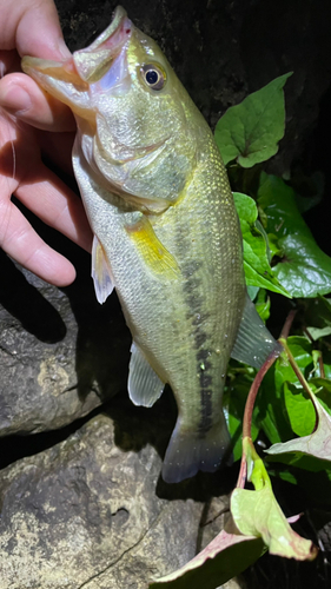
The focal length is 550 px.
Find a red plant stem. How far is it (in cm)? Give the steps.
Pixel: (256, 391)
Opposite edges: (243, 437), (280, 342)
Apparent span = √((280 − 243)² + (437 − 342)²) = 102 px
True span ≈ 6.0 cm
Distance from the camera = focal length × true span ÷ apparent span = 550 × 6.0 ÷ 102 = 32.4 cm
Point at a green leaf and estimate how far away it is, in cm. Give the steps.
Pixel: (266, 514)
Opposite edges: (244, 439), (297, 560)
Apparent span = √((297 − 244)² + (560 − 439)²) = 132 px
True span ≈ 6.1 cm
Distance from the camera = focal length × true span ÷ apparent span = 550 × 6.1 ÷ 132 = 25.4 cm
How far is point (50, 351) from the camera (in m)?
0.384
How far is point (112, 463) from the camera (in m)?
0.403
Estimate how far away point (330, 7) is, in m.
0.410
